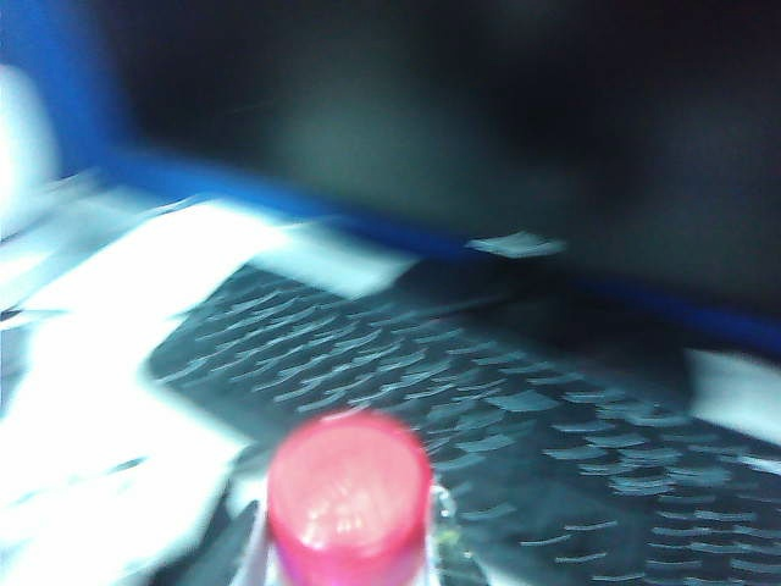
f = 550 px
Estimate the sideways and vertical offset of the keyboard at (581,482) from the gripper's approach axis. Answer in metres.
right by 0.111 m, then down by 0.179 m
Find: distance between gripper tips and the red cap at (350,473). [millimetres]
approximately 6 mm
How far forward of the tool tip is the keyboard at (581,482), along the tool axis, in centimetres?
approximately 15.5 cm
